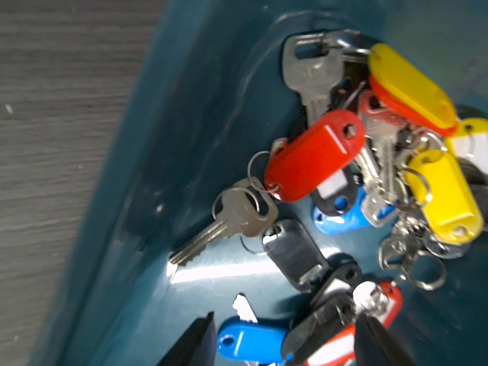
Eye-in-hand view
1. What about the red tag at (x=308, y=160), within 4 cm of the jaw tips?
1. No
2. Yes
1.
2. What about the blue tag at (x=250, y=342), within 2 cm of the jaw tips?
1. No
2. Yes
1.
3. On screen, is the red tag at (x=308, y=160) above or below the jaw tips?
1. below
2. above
2.
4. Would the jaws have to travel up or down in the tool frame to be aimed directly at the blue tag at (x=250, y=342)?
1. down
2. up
1.
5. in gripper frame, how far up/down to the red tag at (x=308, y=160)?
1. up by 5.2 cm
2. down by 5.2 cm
1.
